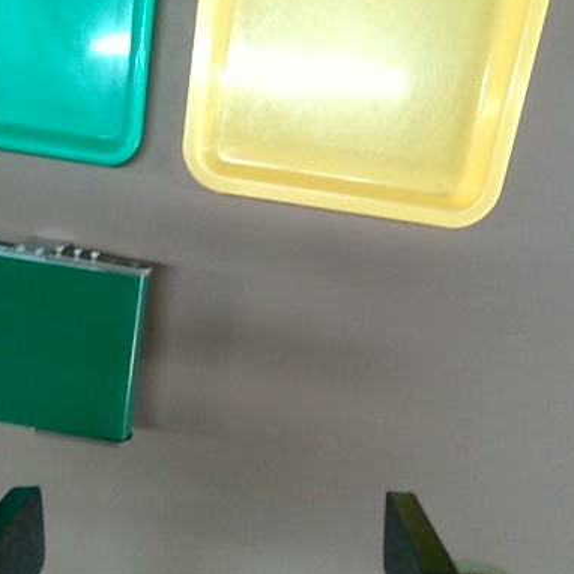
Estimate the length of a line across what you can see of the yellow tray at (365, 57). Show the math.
Physical span ≈ 26.5 cm
Edges: (195, 45), (528, 81)
Span in the image = √((528 - 195)² + (81 - 45)²) = 335 px
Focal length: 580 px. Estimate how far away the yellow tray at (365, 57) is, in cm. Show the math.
Distance = focal length × physical span / span in the image = 580 × 26.5 / 335 = 45.9 cm
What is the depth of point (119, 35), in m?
0.48
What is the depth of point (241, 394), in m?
0.56
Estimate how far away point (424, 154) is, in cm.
49.7
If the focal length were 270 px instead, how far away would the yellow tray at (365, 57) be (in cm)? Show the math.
Distance = focal length × physical span / span in the image = 270 × 26.5 / 335 = 21.4 cm
